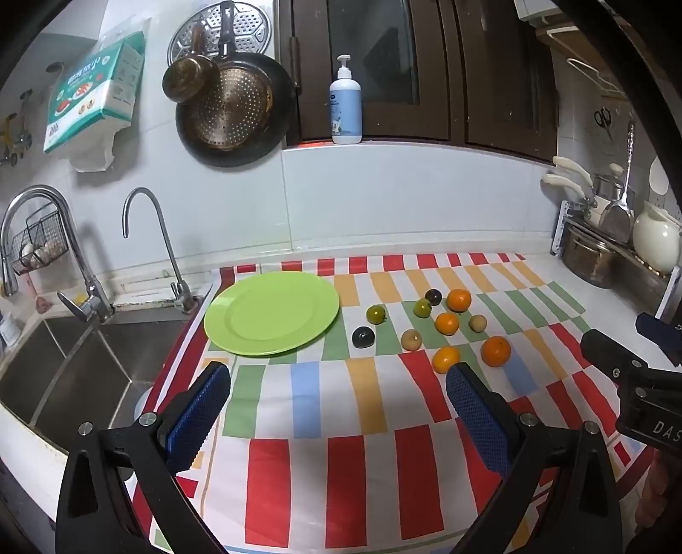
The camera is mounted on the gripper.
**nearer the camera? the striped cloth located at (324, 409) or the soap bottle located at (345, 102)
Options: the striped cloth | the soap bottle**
the striped cloth

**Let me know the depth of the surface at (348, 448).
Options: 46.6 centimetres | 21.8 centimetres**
21.8 centimetres

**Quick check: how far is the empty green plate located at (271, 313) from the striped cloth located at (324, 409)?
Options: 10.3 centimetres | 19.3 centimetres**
19.3 centimetres

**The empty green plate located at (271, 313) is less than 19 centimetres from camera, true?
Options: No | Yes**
No

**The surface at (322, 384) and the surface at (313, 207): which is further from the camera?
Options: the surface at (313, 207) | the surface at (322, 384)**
the surface at (313, 207)

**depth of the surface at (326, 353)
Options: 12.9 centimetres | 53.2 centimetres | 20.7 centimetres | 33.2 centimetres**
33.2 centimetres

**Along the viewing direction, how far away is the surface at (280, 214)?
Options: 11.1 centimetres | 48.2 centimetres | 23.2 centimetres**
48.2 centimetres

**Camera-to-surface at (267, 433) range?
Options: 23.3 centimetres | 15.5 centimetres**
23.3 centimetres

